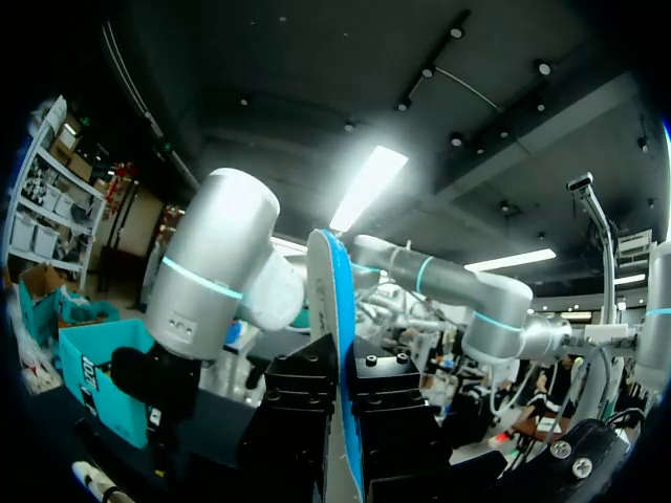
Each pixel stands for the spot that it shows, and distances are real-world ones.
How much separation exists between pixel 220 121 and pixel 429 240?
149.45 inches

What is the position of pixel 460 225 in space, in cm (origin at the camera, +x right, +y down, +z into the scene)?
(180.1, -48.4, 301.0)

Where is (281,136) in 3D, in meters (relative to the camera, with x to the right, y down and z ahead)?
(-0.734, -1.467, 2.335)

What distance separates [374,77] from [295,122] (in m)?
1.060

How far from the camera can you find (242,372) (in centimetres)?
151.6

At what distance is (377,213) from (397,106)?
190.1 centimetres

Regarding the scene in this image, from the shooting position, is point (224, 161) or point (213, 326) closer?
point (213, 326)

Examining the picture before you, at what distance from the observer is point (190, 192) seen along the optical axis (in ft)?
11.611

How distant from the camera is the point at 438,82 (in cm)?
122.9

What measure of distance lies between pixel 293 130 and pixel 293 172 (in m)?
0.800

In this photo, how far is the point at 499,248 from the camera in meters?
3.101

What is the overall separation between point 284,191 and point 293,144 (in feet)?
3.718

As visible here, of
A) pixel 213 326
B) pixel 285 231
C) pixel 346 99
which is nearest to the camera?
pixel 213 326

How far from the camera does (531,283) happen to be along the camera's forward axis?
12.502 feet

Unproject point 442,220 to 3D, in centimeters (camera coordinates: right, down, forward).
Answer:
(150.7, -55.5, 305.1)

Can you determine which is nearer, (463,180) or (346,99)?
(346,99)

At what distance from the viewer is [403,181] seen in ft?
8.483

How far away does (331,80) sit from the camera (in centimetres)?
150.3

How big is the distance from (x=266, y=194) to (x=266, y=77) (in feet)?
7.344

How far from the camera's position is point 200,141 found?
8.309 feet

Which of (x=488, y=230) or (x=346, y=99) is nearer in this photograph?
(x=346, y=99)

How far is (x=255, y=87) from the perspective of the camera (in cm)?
165.1

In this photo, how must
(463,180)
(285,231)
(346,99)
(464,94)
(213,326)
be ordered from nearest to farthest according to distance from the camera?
(213,326)
(464,94)
(346,99)
(463,180)
(285,231)
